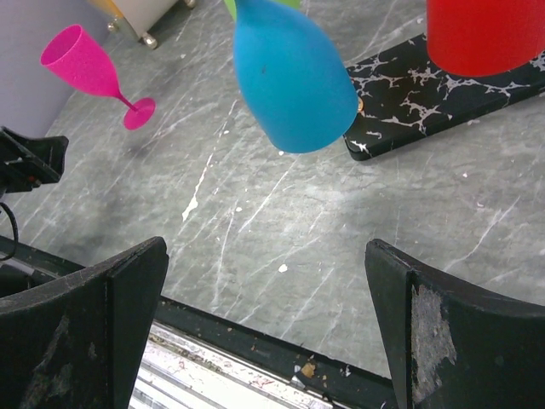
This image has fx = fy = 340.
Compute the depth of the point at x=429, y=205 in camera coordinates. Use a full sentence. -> The point at x=429, y=205 sits 34.6 cm from the camera.
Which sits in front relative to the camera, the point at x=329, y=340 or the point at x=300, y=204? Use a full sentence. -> Measured from the camera, the closer of the point at x=329, y=340 and the point at x=300, y=204 is the point at x=329, y=340.
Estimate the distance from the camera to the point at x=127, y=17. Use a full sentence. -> The z-distance from the camera to the point at x=127, y=17 is 63.2 cm.
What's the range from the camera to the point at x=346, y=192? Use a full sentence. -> Seen from the camera, the point at x=346, y=192 lies at a depth of 39.2 cm.
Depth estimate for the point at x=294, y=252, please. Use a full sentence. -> Looking through the camera, the point at x=294, y=252 is about 38.5 cm away.
